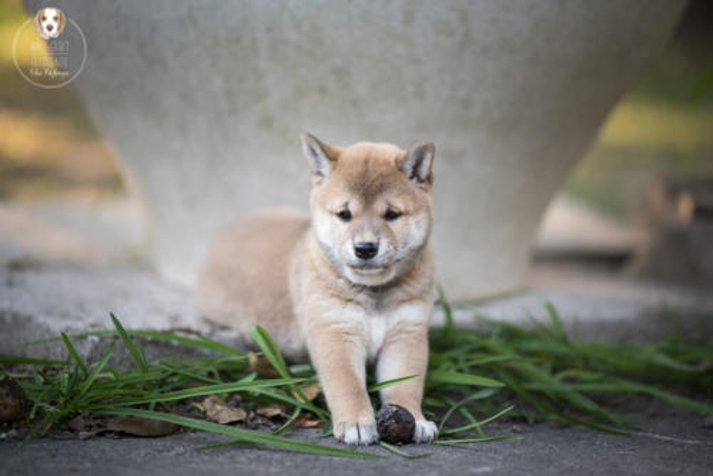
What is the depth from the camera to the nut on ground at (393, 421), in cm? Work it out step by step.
Opposite edges: (395, 404), (395, 444)
Physical size across the line of sight ~ 13.3 cm
Apparent size = 444 - 404 = 40 px
Focal length ~ 690 px
Depth = focal length * physical size / apparent size = 690 * 13.3 / 40 = 229.4 cm
